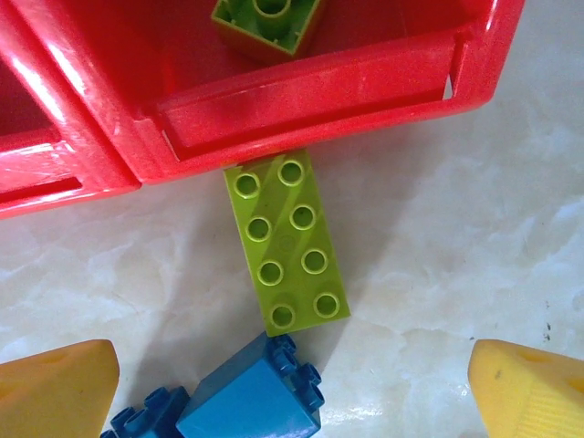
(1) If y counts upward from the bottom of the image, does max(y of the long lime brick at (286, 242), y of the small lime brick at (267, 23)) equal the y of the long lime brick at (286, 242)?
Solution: no
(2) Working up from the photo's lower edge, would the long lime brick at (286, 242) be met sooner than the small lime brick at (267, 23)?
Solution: yes
